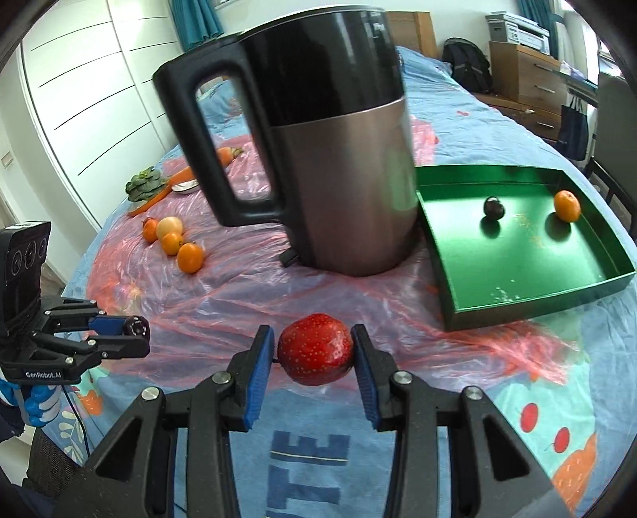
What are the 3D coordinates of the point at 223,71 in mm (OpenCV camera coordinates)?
(-59, -130, 117)

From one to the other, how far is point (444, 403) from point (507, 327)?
0.15 metres

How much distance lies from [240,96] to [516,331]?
0.942 feet

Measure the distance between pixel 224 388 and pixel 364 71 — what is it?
17.8 centimetres

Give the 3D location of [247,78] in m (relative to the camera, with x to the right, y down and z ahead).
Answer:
(-0.043, -0.127, 0.125)

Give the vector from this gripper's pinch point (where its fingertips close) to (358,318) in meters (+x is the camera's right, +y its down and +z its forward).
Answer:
(0.038, 0.005, 0.068)

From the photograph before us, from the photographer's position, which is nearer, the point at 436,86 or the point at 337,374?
the point at 337,374

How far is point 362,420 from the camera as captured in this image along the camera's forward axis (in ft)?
0.48

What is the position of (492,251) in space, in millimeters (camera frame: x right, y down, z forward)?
(192, -17, 207)

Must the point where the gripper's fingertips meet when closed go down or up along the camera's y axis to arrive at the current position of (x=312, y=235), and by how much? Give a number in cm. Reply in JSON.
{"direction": "up", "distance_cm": 6.7}

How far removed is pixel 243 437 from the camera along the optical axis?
0.516ft

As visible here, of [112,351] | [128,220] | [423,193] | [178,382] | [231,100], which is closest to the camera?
[112,351]

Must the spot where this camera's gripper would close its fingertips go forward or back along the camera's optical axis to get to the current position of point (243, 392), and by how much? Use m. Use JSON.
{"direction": "back", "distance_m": 0.058}

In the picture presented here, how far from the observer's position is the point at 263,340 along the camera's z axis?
102mm

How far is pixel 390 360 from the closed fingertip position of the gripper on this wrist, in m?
0.05

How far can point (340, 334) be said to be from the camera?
0.329 feet

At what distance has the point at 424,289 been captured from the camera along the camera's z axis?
0.682 ft

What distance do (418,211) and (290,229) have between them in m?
0.14

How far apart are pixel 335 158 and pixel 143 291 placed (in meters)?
0.34

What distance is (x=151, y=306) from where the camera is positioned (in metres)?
0.29

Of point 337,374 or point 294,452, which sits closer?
point 337,374

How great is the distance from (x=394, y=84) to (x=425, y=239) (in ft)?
0.54

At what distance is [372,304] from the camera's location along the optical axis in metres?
0.20

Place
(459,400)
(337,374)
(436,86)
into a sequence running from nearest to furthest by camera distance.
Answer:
(459,400) → (337,374) → (436,86)

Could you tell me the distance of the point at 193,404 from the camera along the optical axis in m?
0.06

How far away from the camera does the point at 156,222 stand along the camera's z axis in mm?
410

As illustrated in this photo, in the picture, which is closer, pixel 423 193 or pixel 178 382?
pixel 178 382
